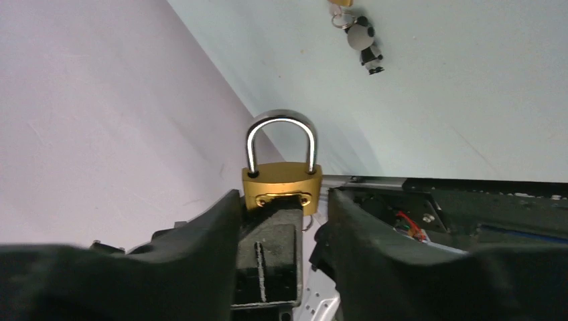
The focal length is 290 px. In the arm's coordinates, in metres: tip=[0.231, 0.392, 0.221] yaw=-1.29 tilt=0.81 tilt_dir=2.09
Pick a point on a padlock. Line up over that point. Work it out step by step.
Padlock: pixel (281, 182)
Spot straight below the gripper: (285, 194)
Error right in the image ≈ 0.000 m
Error up in the image ≈ 0.020 m
Image right, in the arm's axes = (cos(yaw), sin(yaw)) = (cos(-1.29), sin(-1.29)) = (0.277, -0.961)
Image up, in the arm's axes = (-sin(yaw), cos(yaw)) = (0.961, 0.277)
Move = error right × image right + error up × image up = 0.000 × (0.277, -0.961) + 0.020 × (0.961, 0.277) = (0.019, 0.006) m
Goal = tip + move = (0.231, 0.392) + (0.019, 0.006) = (0.250, 0.398) m
Length of the move = √(0.019² + 0.006²) = 0.01992 m
Already lined up (within 0.02 m)? 0.01992 < 0.02, so yes
